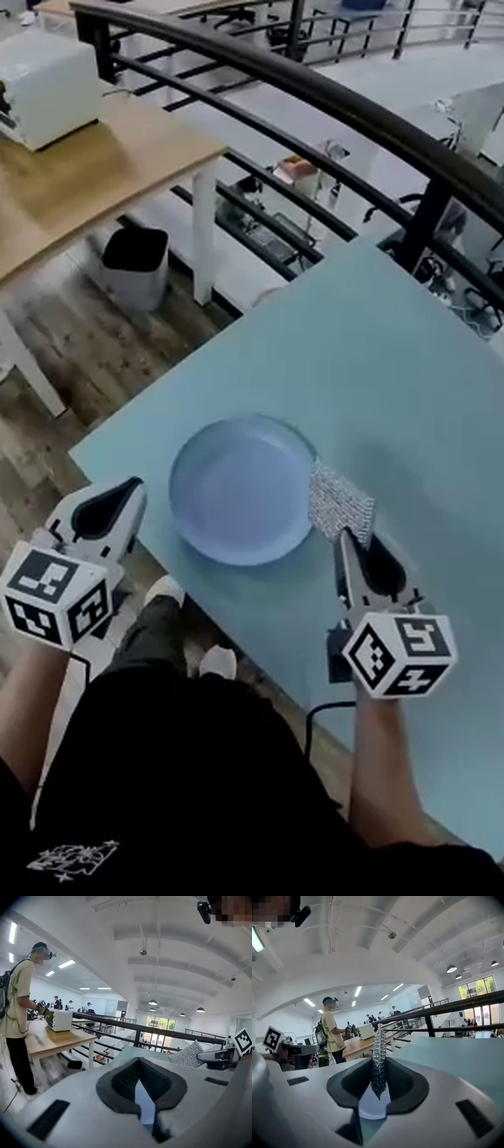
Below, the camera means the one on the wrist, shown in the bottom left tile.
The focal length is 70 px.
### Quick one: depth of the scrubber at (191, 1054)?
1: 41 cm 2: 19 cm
2: 19 cm

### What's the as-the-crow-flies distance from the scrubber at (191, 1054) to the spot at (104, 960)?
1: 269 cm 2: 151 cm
1: 269 cm

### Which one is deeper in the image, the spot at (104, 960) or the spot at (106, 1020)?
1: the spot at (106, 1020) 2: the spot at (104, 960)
2: the spot at (104, 960)

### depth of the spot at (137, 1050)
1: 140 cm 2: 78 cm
2: 78 cm

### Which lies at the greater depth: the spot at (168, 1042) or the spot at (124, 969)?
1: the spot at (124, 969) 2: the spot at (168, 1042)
2: the spot at (168, 1042)

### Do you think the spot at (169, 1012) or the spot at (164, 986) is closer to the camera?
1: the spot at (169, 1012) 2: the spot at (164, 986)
2: the spot at (164, 986)

